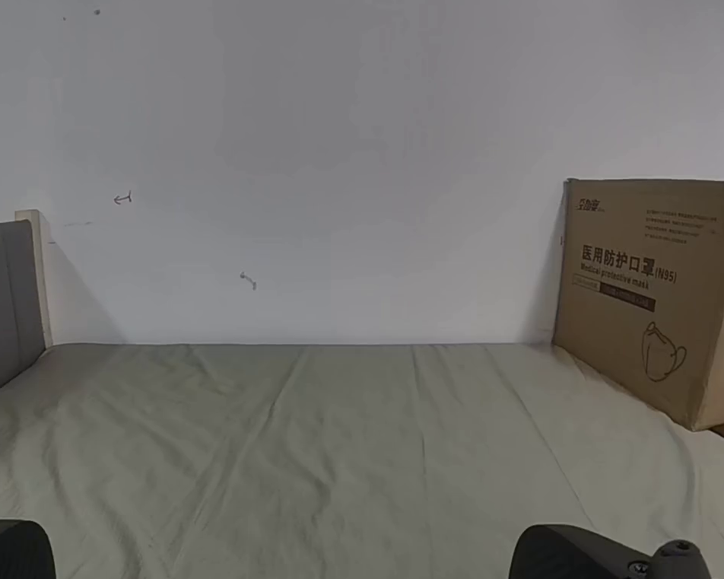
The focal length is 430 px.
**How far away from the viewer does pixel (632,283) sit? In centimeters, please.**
Close to 95.8 cm.

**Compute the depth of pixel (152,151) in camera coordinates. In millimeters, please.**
Depth: 992 mm.

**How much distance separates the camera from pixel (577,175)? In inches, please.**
48.2 in.

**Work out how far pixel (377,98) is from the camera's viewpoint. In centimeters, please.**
Maybe 107.9 cm.

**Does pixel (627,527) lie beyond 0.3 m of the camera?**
yes

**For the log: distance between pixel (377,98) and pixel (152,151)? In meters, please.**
About 0.602 m apart.

